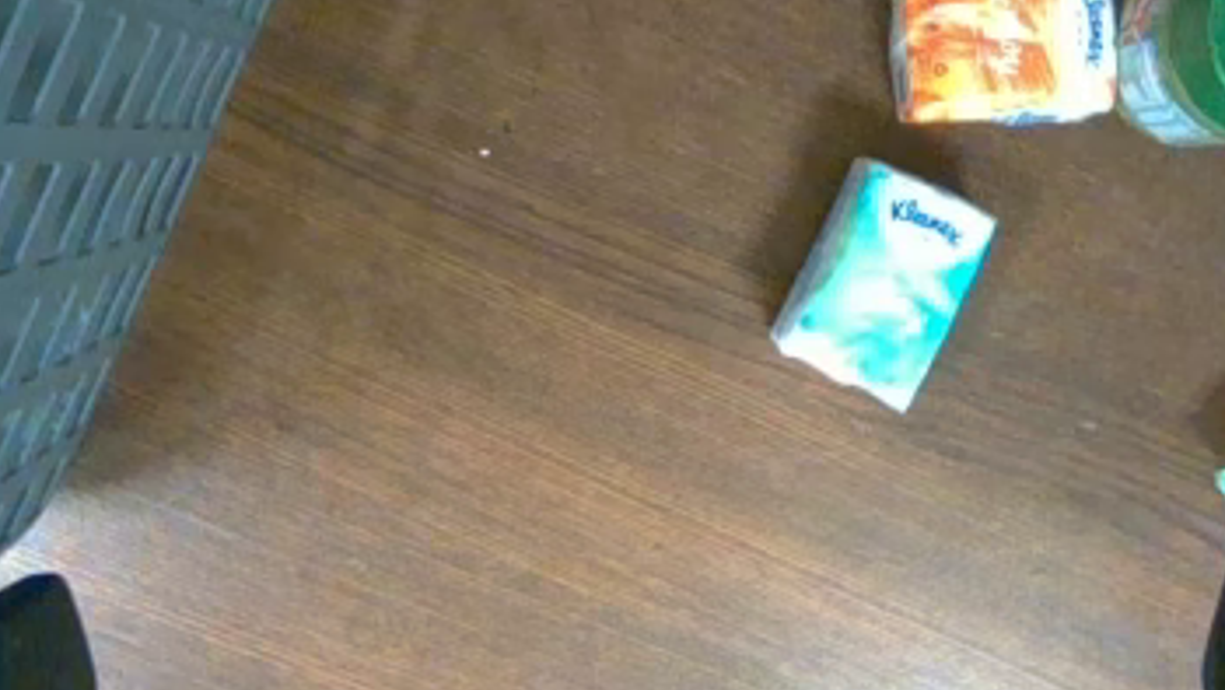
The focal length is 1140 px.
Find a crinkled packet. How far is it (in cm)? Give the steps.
Location: (883, 281)
Edges: (835, 380), (932, 186)
Size in pixels = sqrt((932 - 835)^2 + (380 - 186)^2) = 217 px
Actual size: about 7.5 cm
Distance from the camera = focal length * actual size / size in pixels = 1140 * 7.5 / 217 = 39.4 cm
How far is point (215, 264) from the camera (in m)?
0.41
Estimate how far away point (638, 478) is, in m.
0.42
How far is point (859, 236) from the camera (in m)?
0.39
